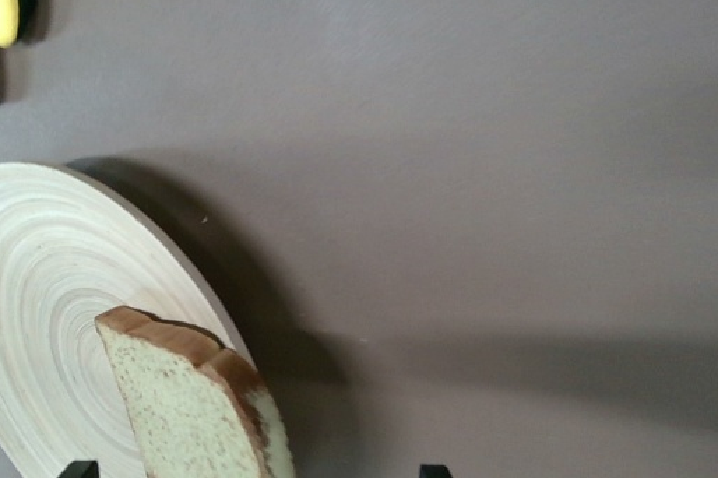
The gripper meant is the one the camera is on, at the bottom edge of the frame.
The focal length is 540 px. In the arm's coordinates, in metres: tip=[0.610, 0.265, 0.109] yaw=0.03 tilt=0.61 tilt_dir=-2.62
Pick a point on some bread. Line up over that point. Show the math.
Bread: pixel (204, 417)
Going straight down, the gripper lands at: (396, 332)
Gap right in the image ≈ -0.070 m
Gap up in the image ≈ -0.038 m
Image right, in the arm's axes = (cos(yaw), sin(yaw)) = (cos(0.03), sin(0.03)) = (1.000, 0.030)
Image up, in the arm's axes = (-sin(yaw), cos(yaw)) = (-0.030, 1.000)
Move = gap right * image right + gap up * image up = -0.070 * (1.000, 0.030) + (-0.038) * (-0.030, 1.000) = (-0.069, -0.040) m
Target = tip + move = (0.610, 0.265) + (-0.069, -0.040) = (0.541, 0.225) m
Distance to move = sqrt((-0.069)^2 + (-0.040)^2) = 0.080 m
Lined up to begin with (within 0.02 m)? 0.080 >= 0.02, so no
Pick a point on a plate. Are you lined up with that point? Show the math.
Plate: pixel (42, 249)
Going straight down, the gripper lands at: (396, 332)
Gap right in the image ≈ -0.223 m
Gap up in the image ≈ 0.009 m
Image right, in the arm's axes = (cos(yaw), sin(yaw)) = (cos(0.03), sin(0.03)) = (1.000, 0.030)
Image up, in the arm's axes = (-sin(yaw), cos(yaw)) = (-0.030, 1.000)
Move = gap right * image right + gap up * image up = -0.223 * (1.000, 0.030) + 0.009 * (-0.030, 1.000) = (-0.223, 0.002) m
Target = tip + move = (0.610, 0.265) + (-0.223, 0.002) = (0.387, 0.267) m
Distance to move = sqrt((-0.223)^2 + 0.002^2) = 0.223 m
Lined up (within 0.02 m)? 0.223 >= 0.02, so no
